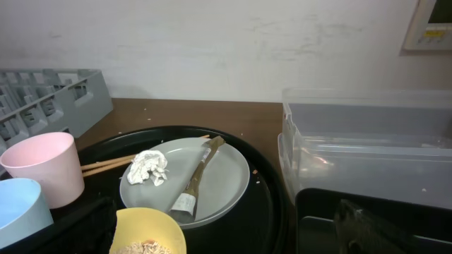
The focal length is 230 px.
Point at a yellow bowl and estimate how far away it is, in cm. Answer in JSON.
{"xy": [145, 224], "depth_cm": 25.0}
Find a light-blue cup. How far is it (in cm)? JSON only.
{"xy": [25, 217], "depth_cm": 20.3}
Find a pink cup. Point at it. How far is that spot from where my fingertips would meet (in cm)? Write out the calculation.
Where the fingertips would meet: at (223, 210), depth ≈ 9.5 cm
Pink cup: at (29, 158), depth ≈ 30.3 cm
Forward = object depth - fingertip depth = 30.3 - 9.5 = 20.8 cm
Right of the fingertips ≈ -26.0 cm
Down from the fingertips ≈ 0.8 cm
Total distance = √(forward² + right² + down²) = √(20.8² + (-26.0)² + 0.8²) = 33.3 cm
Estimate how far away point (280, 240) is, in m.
0.247
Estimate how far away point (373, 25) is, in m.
0.514
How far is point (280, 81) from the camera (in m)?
0.598
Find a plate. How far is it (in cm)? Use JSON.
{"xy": [223, 184], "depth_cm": 34.3}
